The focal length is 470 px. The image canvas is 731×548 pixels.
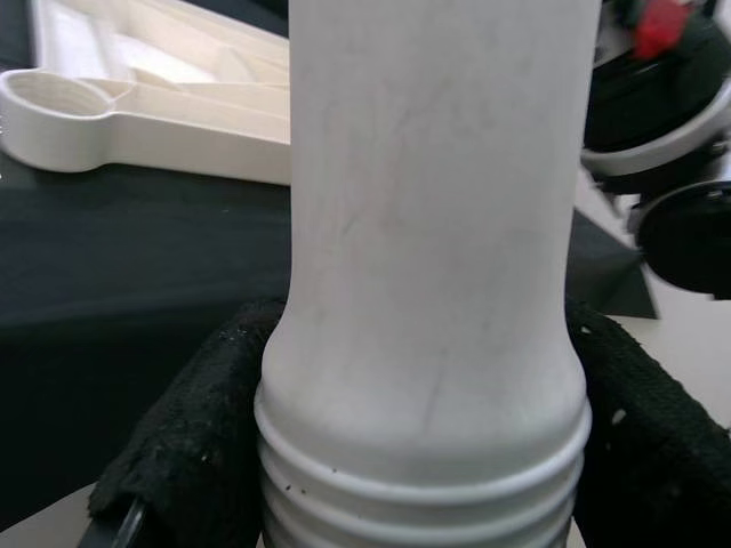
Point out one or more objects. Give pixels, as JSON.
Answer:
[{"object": "ribbed screw thread", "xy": [422, 507]}]

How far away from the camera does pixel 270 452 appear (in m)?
0.062

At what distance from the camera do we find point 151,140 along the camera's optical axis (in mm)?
272

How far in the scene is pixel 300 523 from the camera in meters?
0.060

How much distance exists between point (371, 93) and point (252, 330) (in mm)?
41

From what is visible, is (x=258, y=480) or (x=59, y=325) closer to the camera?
(x=258, y=480)

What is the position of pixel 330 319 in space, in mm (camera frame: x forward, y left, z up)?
(58, 5, -6)

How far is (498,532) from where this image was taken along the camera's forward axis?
57 mm

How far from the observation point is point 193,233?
9.67 inches

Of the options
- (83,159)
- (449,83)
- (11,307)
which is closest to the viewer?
(449,83)

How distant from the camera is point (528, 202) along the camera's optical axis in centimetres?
5.6

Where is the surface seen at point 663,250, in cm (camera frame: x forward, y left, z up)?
(23.1, -14.8, 1.1)

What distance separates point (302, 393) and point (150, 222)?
0.213 meters

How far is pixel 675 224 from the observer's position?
0.719 ft

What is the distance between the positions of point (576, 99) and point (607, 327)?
0.035 m

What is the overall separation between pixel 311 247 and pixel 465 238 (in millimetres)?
20

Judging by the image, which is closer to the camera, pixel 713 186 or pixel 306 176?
pixel 306 176

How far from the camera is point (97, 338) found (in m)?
0.185
